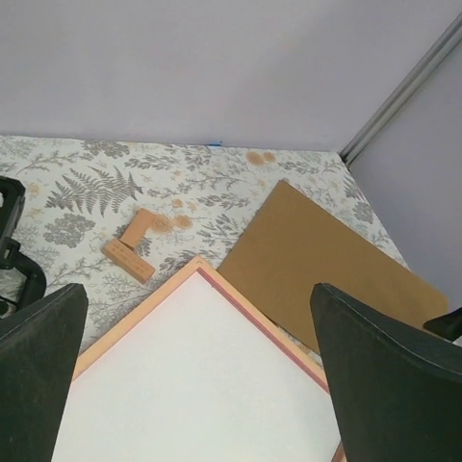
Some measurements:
The range from the camera to the board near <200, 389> is 52.2 cm.
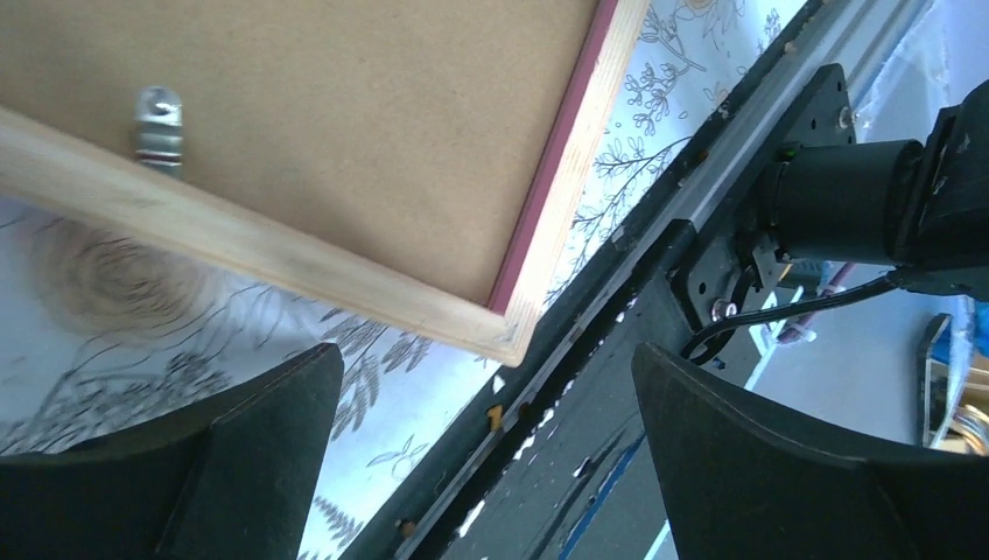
The range from the camera to the board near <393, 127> is 15.5 cm.
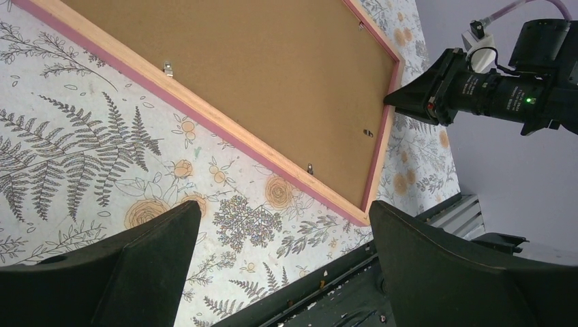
The range from the camera to the small metal clip near <167, 69> is 27.9 cm.
